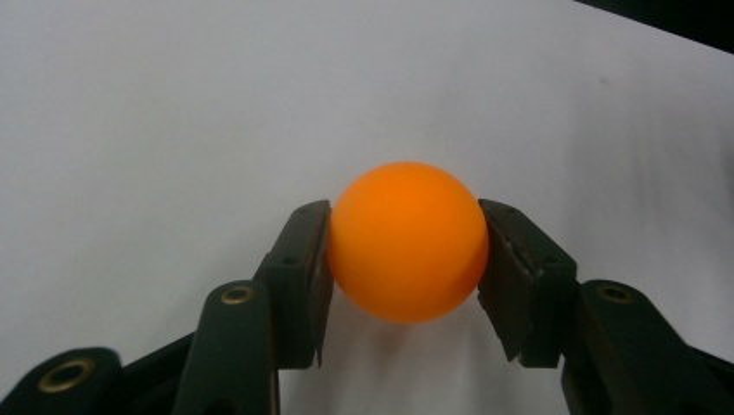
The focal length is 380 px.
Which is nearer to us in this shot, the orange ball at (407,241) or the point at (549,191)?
In this photo, of the orange ball at (407,241) and the point at (549,191), the one closer to the camera is the orange ball at (407,241).
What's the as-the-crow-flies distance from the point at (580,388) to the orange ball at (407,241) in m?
The direct distance between the point at (580,388) and the orange ball at (407,241) works out to 0.040 m.
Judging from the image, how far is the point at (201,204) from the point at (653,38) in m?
The segment joining the point at (201,204) and the point at (653,38) has a length of 0.291 m.
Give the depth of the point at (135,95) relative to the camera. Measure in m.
The point at (135,95) has a depth from the camera of 0.158 m.
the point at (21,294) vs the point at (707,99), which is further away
Seen from the camera, of the point at (21,294) and the point at (707,99) the further one is the point at (707,99).
